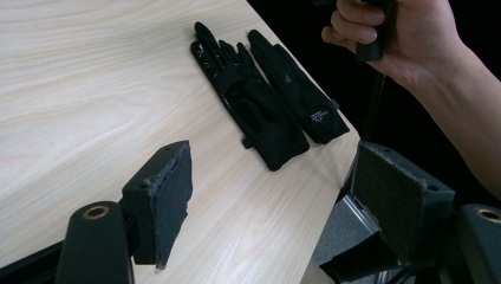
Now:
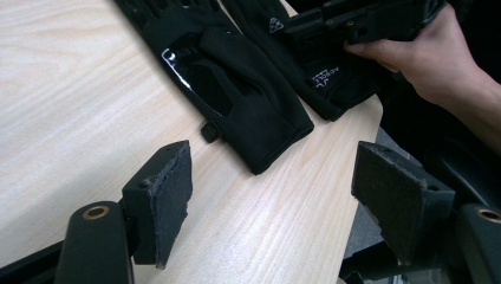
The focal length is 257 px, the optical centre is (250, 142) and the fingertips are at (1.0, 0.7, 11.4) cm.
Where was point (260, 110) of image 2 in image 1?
[277, 132]
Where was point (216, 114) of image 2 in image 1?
[252, 132]
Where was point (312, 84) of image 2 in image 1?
[311, 119]
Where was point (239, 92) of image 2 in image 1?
[265, 120]
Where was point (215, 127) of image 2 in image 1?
[251, 140]
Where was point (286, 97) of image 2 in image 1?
[293, 126]
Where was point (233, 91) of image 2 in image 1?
[262, 119]
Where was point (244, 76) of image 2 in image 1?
[268, 110]
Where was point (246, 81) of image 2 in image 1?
[269, 113]
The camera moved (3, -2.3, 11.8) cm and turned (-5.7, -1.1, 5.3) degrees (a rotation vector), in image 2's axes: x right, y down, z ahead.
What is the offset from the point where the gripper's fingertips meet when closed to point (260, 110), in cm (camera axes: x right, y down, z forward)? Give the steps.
Match in image 1: (277, 132)
Lens distortion: small
Without the rotation = (277, 132) rotated by (5.7, 1.1, -5.3) degrees = (280, 103)
Shift in x = 280 - 260 = 20 px
Pixels from centre = 280 - 250 = 30 px
Depth = (focal length · move right - pixels from centre · move ahead) / shift = (257 · 3 - 30 · 11.8) / 20 = (771 - 354) / 20 = 417 / 20 = 20.9 cm
Right of the camera = (x - centre x) · depth / focal length = (260 - 250) · 20.9 / 257 = 0.8 cm
Down from the camera = (y - centre y) · depth / focal length = (110 - 142) · 20.9 / 257 = -2.6 cm
Offset = (right, down, depth) - fingertips = (0.8, -2.6, 20.9) - (1.0, 0.7, 11.4) = (-0.2, -3.3, 9.5) cm
Would closing now pinch that exact spot? no
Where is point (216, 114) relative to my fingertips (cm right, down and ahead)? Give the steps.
Match in image 1: (252, 132)
Lens distortion: small
Without the rotation = (252, 132) rotated by (5.7, 1.1, -5.3) degrees = (255, 106)
Shift in x = 255 - 216 = 39 px
Pixels from centre = 255 - 250 = 5 px
Depth = (focal length · move right - pixels from centre · move ahead) / shift = (257 · 3 - 5 · 11.8) / 39 = (771 - 59) / 39 = 712 / 39 = 18.3 cm
Right of the camera = (x - centre x) · depth / focal length = (216 - 250) · 18.3 / 257 = -2.4 cm
Down from the camera = (y - centre y) · depth / focal length = (114 - 142) · 18.3 / 257 = -2.0 cm
Offset = (right, down, depth) - fingertips = (-2.4, -2.0, 18.3) - (1.0, 0.7, 11.4) = (-3.4, -2.7, 6.9) cm
Would closing now pinch that exact spot? no
